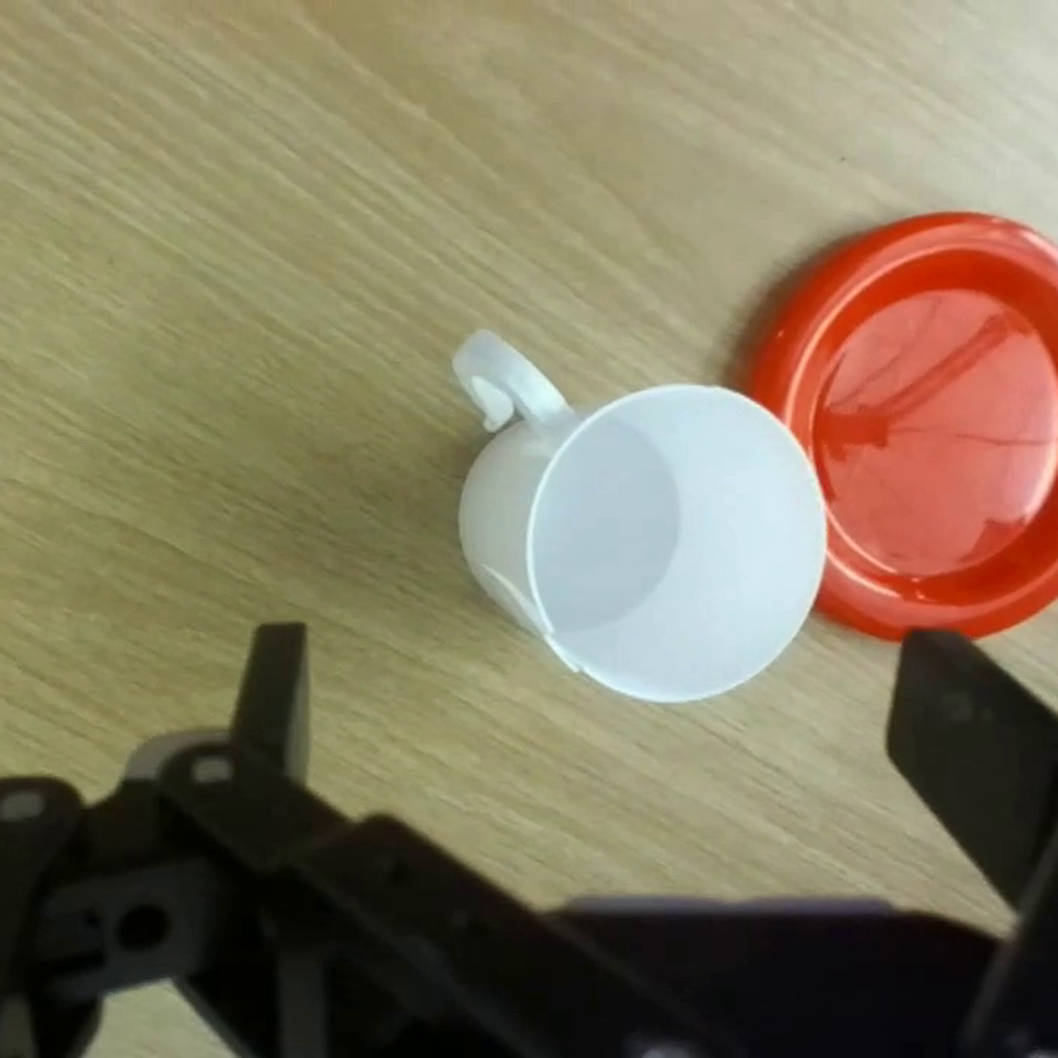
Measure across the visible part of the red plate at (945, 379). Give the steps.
True span ~ 13.0 cm
Edges: (892, 225), (1020, 621)
Span in pixels = sqrt((1020 - 892)**2 + (621 - 225)**2) = 416 px
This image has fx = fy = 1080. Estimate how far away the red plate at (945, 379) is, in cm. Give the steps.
Depth = focal length * true span / span in pixels = 1080 * 13.0 / 416 = 33.8 cm
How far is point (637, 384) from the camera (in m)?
0.324
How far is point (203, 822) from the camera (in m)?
0.106
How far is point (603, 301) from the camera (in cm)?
32.0
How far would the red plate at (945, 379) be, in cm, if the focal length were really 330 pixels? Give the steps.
Depth = focal length * true span / span in pixels = 330 * 13.0 / 416 = 10.3 cm
